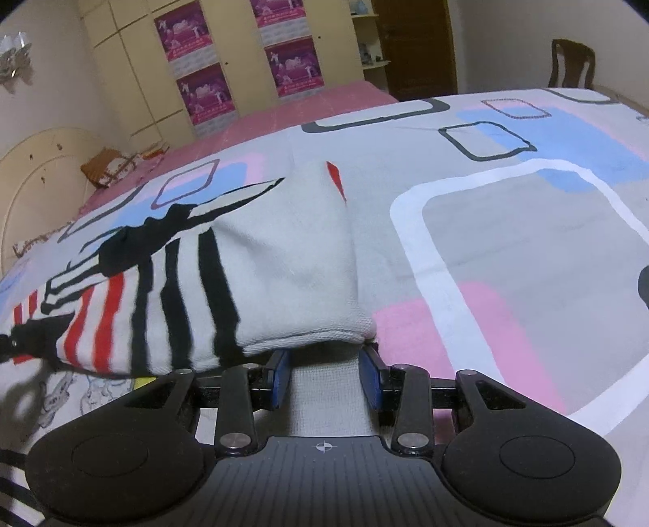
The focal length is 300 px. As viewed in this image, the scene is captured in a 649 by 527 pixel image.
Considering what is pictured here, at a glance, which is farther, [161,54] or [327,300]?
[161,54]

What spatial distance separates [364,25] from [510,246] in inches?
117.62

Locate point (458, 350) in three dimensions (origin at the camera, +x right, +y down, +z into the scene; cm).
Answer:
(7.2, 3.8, 15.1)

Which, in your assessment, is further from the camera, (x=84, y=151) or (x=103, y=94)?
(x=103, y=94)

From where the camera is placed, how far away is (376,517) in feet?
0.131

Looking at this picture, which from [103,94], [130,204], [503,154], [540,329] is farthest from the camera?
[103,94]

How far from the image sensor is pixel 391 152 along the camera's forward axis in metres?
0.330

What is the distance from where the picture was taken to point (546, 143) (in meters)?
0.289

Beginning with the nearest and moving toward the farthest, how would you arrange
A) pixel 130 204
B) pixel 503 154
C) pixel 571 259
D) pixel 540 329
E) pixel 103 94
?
1. pixel 540 329
2. pixel 571 259
3. pixel 503 154
4. pixel 130 204
5. pixel 103 94

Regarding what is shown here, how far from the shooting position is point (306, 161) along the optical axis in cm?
35.7

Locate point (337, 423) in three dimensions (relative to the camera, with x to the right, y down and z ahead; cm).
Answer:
(0.5, 6.7, 13.3)

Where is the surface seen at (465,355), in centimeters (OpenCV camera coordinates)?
(7.5, 4.0, 14.7)

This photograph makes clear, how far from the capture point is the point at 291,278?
0.658 feet

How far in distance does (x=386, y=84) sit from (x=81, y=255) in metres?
3.027

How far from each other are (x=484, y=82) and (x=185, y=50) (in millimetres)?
2740

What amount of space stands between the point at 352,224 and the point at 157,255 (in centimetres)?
18.6

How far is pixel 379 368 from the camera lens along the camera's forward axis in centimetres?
10.2

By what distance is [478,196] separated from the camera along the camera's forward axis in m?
0.239

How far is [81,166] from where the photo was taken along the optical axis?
1.345 metres

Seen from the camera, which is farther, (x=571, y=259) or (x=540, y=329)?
(x=571, y=259)

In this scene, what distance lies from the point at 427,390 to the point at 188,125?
2.684 m

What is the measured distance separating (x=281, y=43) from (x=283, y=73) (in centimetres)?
26.2

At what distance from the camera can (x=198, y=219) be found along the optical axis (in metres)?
0.309
